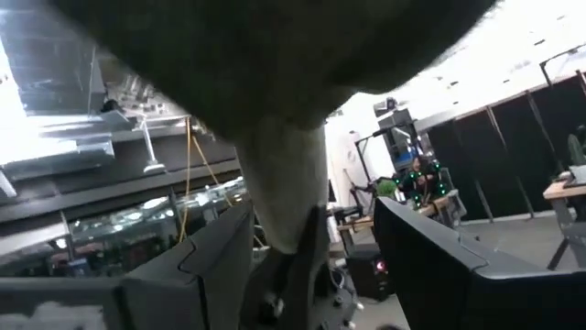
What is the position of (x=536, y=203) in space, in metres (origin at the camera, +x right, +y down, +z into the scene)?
(3.329, 0.547, 3.990)

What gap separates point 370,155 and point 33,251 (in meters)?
4.421

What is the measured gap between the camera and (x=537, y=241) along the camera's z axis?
129.54 inches

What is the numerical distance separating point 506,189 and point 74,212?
592.8 centimetres

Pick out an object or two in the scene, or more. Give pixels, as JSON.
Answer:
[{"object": "hanging strap", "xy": [285, 192]}]

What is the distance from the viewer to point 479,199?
4487mm

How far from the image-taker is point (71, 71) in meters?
1.798

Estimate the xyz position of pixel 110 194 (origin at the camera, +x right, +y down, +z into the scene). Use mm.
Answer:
(-2496, 441, 4064)

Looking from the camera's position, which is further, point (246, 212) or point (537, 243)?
point (537, 243)

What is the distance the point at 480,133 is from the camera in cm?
436.6

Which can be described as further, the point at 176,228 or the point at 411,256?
the point at 176,228

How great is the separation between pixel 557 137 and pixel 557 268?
1888 millimetres

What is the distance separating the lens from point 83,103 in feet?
7.128

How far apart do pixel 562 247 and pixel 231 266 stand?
410.5 centimetres

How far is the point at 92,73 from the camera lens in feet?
6.192

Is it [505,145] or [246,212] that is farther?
[505,145]

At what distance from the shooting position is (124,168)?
4.227m

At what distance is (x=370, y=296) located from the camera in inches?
127.41
